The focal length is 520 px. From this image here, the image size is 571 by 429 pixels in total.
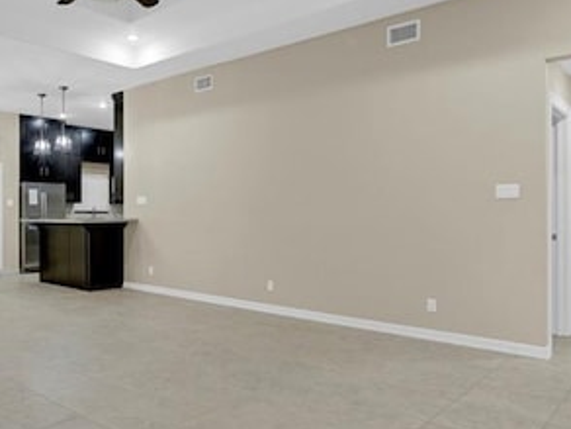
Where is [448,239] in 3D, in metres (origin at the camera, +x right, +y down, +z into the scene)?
(1.33, 0.22, 5.05)

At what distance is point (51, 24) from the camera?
5.10 m

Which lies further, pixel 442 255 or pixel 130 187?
pixel 130 187

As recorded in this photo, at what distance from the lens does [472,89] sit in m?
4.94

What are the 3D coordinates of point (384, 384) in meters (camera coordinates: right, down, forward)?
(0.61, 1.15, 3.79)

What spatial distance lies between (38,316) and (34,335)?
35.3 inches

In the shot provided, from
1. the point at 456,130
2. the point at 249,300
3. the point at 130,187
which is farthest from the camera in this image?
the point at 130,187

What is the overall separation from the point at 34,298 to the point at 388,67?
498cm

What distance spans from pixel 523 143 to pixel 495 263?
98 centimetres

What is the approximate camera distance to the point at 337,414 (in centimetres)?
319

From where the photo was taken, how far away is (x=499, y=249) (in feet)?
15.9

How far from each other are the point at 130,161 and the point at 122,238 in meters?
1.16

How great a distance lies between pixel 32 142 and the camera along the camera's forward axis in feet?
30.0

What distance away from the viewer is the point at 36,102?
810cm

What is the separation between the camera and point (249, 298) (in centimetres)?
622

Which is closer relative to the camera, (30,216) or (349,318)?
(349,318)

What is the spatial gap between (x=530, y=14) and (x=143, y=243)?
16.7ft

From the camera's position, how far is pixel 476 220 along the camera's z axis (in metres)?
4.93

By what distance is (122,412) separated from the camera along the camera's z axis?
9.48 feet

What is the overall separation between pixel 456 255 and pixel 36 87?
19.2 ft

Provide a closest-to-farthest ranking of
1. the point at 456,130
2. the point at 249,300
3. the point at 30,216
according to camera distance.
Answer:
the point at 456,130 → the point at 249,300 → the point at 30,216

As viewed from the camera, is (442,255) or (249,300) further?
(249,300)

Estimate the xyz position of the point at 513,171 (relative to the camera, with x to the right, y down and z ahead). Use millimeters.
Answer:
(1730, -351, 4777)
